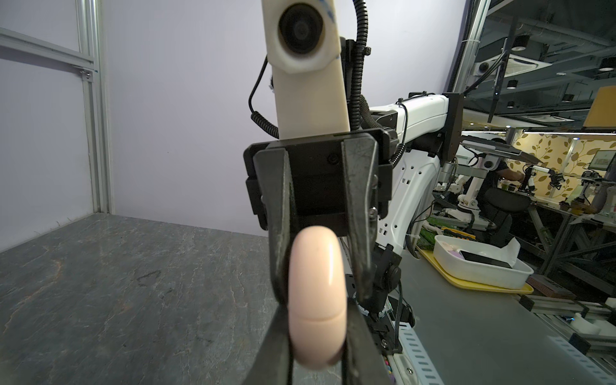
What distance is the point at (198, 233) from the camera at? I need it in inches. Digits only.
24.7
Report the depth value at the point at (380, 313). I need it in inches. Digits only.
17.5
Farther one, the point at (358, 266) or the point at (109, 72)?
point at (109, 72)
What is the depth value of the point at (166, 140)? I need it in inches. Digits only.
25.9
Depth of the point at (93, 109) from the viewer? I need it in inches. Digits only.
23.8
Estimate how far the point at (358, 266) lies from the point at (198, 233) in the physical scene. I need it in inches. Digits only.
25.8
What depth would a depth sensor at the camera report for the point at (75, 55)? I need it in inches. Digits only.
20.7
